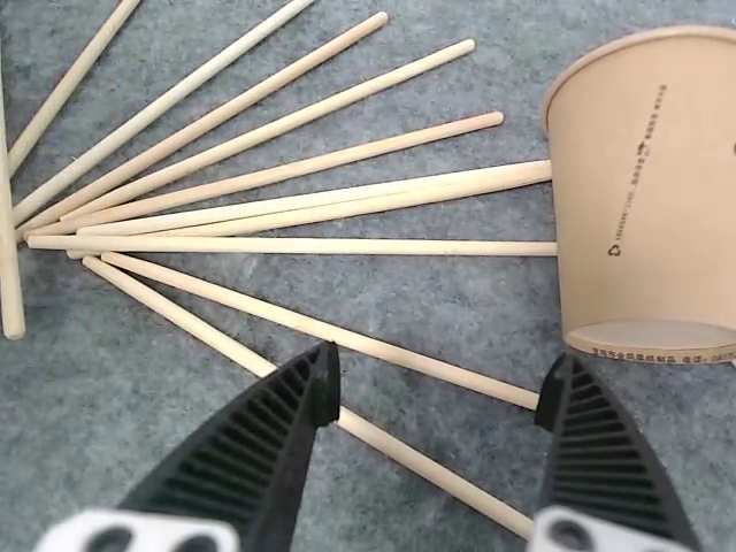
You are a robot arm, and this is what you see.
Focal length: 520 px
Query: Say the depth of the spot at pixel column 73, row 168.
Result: 20.6 cm
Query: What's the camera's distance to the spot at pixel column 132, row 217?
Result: 19.8 cm
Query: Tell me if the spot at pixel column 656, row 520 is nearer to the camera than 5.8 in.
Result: Yes
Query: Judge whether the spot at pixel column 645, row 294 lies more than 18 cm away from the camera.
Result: No
